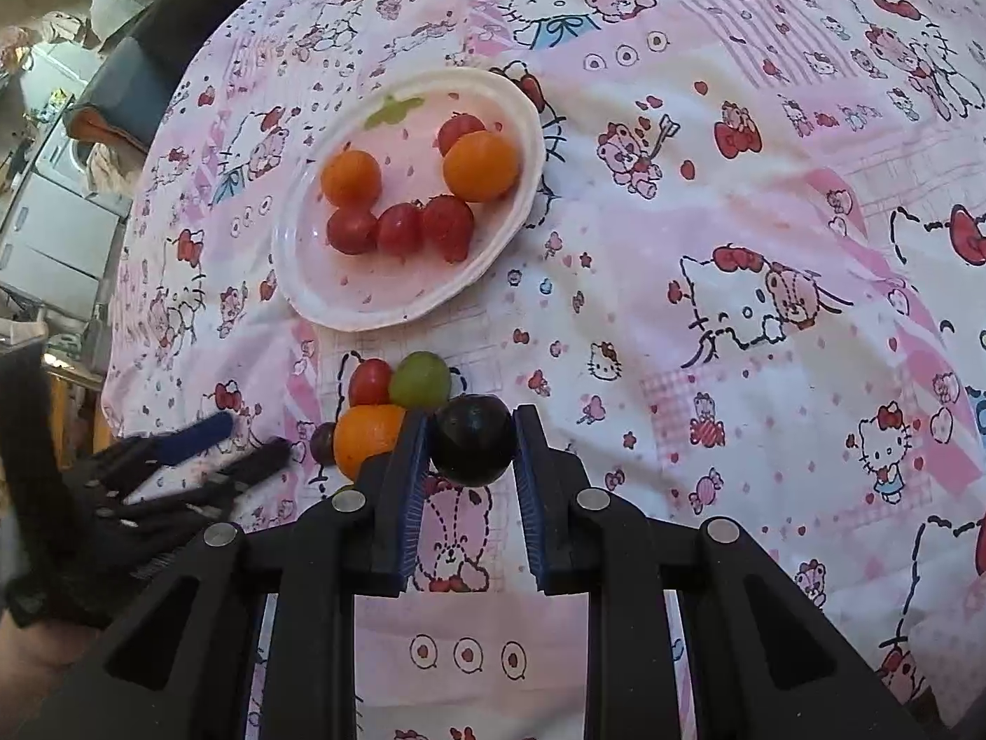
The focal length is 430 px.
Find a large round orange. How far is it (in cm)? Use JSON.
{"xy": [482, 161], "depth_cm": 22.3}
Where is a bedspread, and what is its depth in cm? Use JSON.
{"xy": [766, 294], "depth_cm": 14.8}
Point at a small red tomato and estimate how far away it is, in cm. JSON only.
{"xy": [462, 123], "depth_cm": 25.4}
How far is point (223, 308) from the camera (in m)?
0.327
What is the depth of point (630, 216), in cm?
19.5
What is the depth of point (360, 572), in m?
0.061
